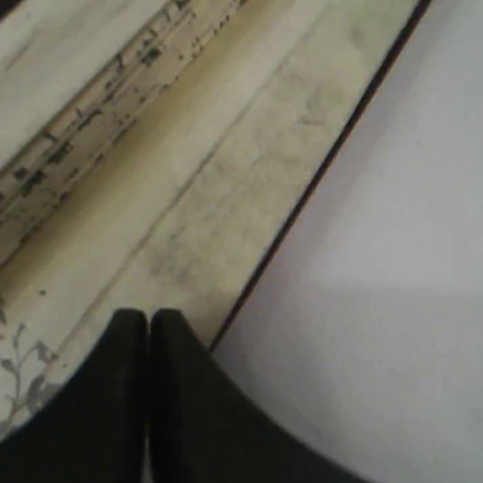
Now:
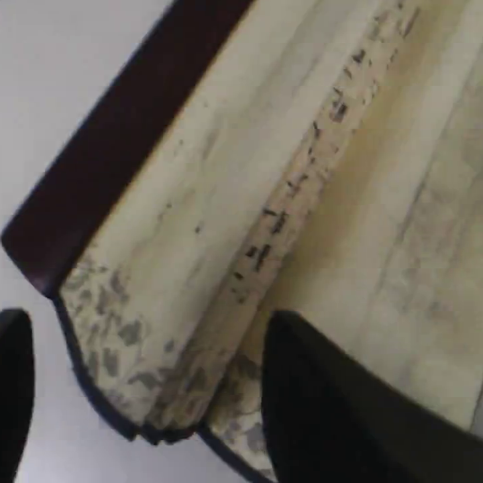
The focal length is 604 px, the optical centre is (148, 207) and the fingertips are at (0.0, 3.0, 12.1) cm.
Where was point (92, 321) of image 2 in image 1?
out of view
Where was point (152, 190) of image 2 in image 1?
out of view
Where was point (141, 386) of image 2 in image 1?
out of view
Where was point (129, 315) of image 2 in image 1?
out of view
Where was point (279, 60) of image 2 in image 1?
out of view
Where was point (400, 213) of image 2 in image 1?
[183, 177]
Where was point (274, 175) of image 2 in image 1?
[63, 97]
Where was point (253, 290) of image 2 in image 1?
[15, 216]
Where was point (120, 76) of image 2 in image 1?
out of view
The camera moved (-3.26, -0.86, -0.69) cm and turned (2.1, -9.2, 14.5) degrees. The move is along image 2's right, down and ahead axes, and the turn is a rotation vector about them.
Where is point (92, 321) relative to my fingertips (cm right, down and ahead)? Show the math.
In image 1: out of view, so can't triangulate
Depth by eye: about 16.6 cm
Right of the camera = (x - centre x) * depth / focal length = (92 - 148) * 16.6 / 604 = -1.5 cm
Down from the camera = (y - centre y) * depth / focal length = (321 - 207) * 16.6 / 604 = 3.1 cm
Offset = (right, down, depth) - fingertips = (-1.5, 3.1, 16.6) - (0.0, 3.0, 12.1) = (-1.5, 0.1, 4.5) cm
Between the fingers? no
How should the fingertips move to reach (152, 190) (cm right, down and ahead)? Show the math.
In image 1: out of view, so can't triangulate
Depth by eye: about 17.4 cm
Right of the camera = (x - centre x) * depth / focal length = (152 - 148) * 17.4 / 604 = 0.1 cm
Down from the camera = (y - centre y) * depth / focal length = (190 - 207) * 17.4 / 604 = -0.5 cm
Offset = (right, down, depth) - fingertips = (0.1, -0.5, 17.4) - (0.0, 3.0, 12.1) = (0.1, -3.5, 5.3) cm
Between the fingers? no
